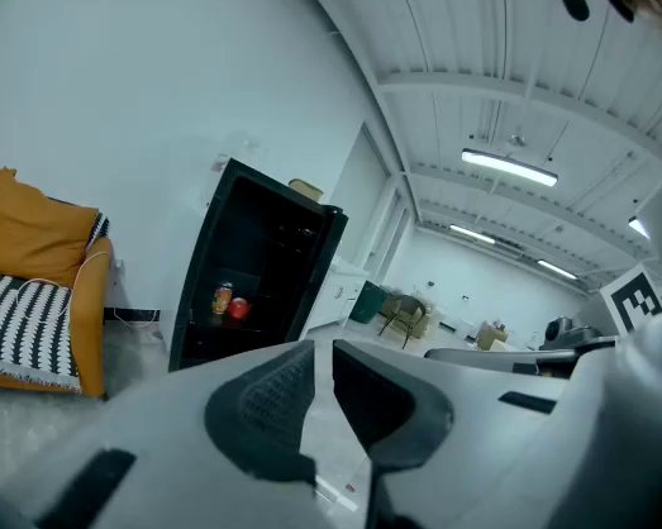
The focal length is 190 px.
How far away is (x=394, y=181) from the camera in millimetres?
3245

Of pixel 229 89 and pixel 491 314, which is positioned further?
pixel 491 314

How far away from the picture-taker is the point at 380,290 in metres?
2.919

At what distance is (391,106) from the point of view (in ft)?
6.219

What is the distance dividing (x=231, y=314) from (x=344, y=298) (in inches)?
60.88

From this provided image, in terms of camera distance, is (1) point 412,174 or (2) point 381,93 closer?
(2) point 381,93

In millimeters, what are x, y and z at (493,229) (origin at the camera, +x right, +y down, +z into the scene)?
(3793, -738, 3672)

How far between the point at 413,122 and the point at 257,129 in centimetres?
217.3

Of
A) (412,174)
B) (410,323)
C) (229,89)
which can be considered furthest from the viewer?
(412,174)

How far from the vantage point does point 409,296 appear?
297.9 cm

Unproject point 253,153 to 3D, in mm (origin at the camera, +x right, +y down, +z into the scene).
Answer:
(-424, -608, 898)

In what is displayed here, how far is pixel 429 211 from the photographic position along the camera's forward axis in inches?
169.17

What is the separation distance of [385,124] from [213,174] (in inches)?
96.57

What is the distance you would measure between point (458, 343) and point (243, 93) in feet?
18.148

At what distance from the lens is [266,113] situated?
0.979 metres

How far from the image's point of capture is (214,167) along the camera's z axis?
2.769 ft

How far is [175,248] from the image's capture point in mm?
900

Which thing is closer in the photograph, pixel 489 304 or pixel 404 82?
pixel 404 82

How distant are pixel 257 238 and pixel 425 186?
3.965 meters

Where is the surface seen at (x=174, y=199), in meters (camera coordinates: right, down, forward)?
(-0.831, -0.333, 0.791)

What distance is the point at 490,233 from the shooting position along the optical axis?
3878mm

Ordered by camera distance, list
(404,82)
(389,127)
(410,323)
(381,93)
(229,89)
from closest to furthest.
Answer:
(229,89)
(404,82)
(381,93)
(389,127)
(410,323)

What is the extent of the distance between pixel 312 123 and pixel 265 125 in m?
0.470
